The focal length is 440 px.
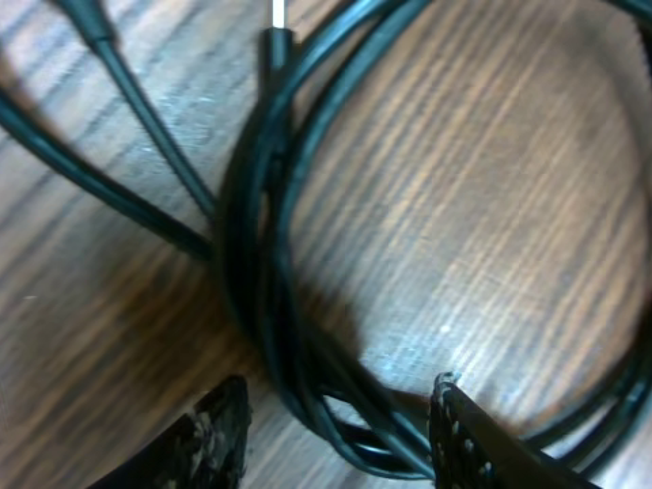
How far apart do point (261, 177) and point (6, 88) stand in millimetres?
54

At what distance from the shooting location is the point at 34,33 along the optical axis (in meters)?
0.09

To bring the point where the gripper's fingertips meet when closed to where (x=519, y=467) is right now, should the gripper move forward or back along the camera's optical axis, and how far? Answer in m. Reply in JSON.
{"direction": "back", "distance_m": 0.037}

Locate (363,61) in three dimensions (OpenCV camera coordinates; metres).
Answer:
(0.008, -0.039, 0.094)

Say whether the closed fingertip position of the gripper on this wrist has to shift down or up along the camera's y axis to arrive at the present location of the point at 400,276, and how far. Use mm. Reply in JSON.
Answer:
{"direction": "up", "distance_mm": 25}

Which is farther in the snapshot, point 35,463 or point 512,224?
point 512,224

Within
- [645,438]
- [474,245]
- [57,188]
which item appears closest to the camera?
[57,188]

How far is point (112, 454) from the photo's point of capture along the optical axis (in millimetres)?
104

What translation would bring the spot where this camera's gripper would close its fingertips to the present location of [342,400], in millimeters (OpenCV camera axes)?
(1, 6, 17)

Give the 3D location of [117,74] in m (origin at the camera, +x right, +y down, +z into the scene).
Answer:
(-0.044, -0.036, 0.094)

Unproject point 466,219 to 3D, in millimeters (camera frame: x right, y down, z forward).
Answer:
(38, -7, 118)

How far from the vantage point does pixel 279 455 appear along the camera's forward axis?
0.11 meters

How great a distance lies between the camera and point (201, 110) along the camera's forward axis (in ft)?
0.33

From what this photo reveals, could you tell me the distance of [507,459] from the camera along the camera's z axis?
60 mm

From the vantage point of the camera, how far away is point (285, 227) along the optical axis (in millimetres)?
96

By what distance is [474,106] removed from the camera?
0.377 feet

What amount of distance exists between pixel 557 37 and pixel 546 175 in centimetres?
3.8

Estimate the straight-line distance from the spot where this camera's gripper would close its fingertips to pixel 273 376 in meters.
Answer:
0.02

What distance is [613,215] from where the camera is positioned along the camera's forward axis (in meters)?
0.13

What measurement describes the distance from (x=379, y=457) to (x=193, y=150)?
0.09 meters

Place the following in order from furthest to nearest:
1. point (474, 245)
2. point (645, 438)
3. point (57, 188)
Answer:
point (645, 438) → point (474, 245) → point (57, 188)

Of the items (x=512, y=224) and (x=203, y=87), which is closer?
(x=203, y=87)

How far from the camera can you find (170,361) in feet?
0.34

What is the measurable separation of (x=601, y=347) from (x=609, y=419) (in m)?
0.02

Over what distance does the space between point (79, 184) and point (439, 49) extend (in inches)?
3.56

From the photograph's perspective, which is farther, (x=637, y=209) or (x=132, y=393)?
(x=637, y=209)

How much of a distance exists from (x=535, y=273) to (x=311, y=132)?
0.255 ft
